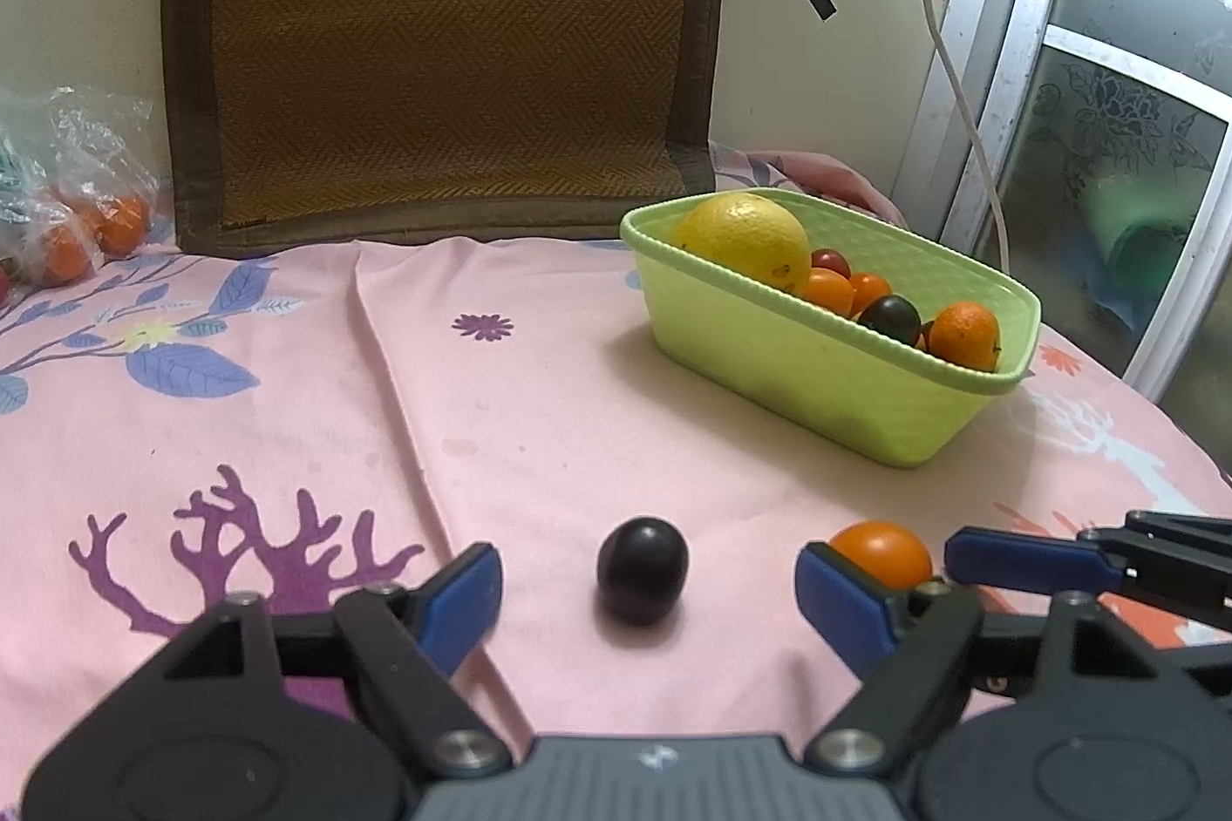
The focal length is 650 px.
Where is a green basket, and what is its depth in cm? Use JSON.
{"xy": [817, 372], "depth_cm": 22.3}
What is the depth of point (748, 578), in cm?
17.6
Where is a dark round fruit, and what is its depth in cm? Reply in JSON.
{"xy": [643, 570], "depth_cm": 14.9}
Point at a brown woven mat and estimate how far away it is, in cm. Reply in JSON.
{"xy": [442, 23], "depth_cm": 33.4}
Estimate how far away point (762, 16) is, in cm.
44.8
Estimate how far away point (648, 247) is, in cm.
23.7
